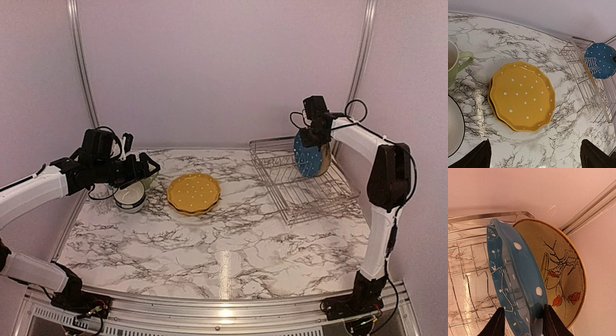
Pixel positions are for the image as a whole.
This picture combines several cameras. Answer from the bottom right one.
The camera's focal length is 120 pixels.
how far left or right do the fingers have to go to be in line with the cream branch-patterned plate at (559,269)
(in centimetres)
right by 5.2 centimetres

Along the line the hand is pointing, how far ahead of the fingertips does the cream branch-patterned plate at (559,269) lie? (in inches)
2.8 inches

